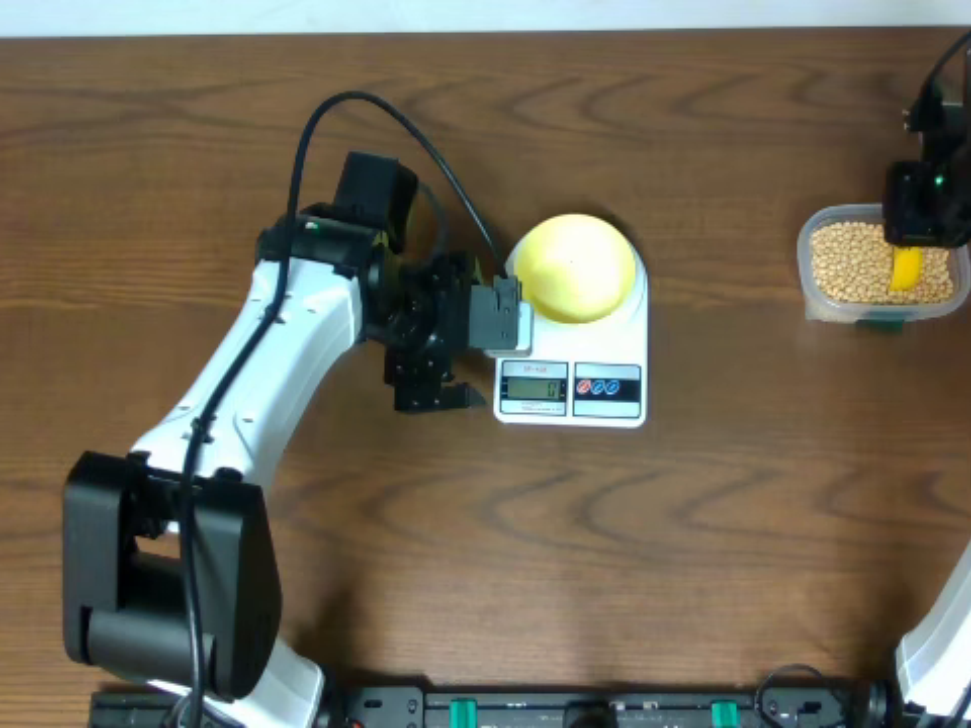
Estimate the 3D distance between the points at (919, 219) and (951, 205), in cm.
4.1
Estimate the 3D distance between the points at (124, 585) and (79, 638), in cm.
3.3
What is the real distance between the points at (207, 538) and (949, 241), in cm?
66.2
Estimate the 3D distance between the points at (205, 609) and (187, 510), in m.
0.055
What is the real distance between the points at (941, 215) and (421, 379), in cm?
44.9
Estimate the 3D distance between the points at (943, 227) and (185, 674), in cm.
67.0
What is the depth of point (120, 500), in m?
0.440
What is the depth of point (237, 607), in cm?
44.7
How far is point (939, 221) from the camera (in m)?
0.771
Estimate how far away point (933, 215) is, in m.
0.770
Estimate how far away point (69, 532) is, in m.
0.448
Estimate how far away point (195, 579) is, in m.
0.445
